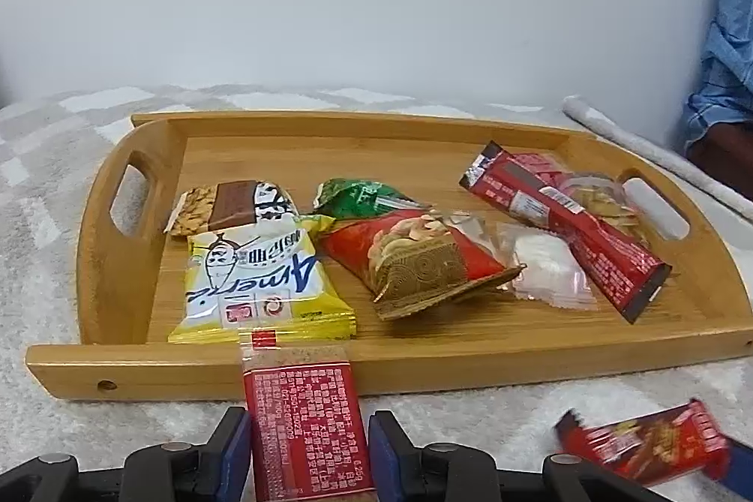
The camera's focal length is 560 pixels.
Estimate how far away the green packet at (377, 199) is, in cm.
30.0
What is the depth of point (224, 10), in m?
0.566
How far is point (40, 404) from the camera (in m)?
0.211
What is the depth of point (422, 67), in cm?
62.1
